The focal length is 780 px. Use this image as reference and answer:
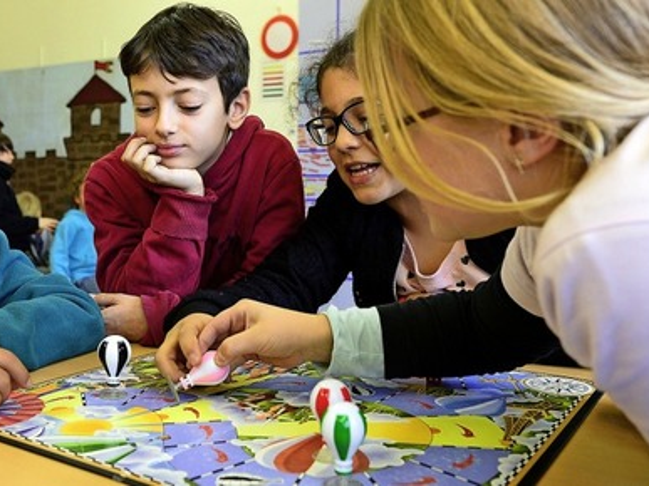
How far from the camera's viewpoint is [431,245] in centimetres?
115

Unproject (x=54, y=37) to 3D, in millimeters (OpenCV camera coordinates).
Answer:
(-1085, -826, 3081)

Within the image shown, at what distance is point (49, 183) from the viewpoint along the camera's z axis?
3.16 metres

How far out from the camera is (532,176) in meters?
0.49

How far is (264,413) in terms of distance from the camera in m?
0.66

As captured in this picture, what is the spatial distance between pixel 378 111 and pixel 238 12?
220 cm

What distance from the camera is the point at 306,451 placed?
57 cm

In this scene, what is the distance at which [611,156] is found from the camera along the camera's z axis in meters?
0.41

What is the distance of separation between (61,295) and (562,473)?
24.9 inches

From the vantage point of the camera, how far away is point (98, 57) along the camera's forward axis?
9.71 feet

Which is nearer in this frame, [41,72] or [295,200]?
[295,200]

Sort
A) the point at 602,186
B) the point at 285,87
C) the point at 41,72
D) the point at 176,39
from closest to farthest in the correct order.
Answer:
the point at 602,186 → the point at 176,39 → the point at 285,87 → the point at 41,72

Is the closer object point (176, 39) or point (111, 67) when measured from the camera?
point (176, 39)

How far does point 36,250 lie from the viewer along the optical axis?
3095 mm

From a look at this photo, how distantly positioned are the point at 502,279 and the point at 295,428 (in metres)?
0.23

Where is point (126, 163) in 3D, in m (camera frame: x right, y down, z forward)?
(-0.31, -0.13, 1.23)

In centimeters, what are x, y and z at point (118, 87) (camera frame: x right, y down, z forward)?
(-77, -58, 289)

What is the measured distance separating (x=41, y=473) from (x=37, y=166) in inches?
114

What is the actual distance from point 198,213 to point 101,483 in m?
0.69

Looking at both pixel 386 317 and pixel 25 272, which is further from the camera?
pixel 25 272

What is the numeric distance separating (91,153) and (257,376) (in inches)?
95.0

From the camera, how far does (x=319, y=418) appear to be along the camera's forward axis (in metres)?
0.58

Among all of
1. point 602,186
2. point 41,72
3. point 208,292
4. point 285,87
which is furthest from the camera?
point 41,72
